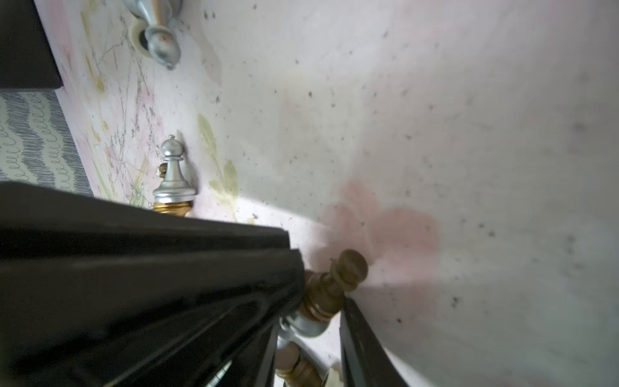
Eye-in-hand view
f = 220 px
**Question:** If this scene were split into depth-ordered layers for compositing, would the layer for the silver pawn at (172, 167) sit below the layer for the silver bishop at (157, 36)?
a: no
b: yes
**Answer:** b

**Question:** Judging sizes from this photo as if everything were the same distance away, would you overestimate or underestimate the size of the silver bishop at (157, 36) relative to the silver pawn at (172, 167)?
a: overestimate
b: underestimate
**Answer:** a

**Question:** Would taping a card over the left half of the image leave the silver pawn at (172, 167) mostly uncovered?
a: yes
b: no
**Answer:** b

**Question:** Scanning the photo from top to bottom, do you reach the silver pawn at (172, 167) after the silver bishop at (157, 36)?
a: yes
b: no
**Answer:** a

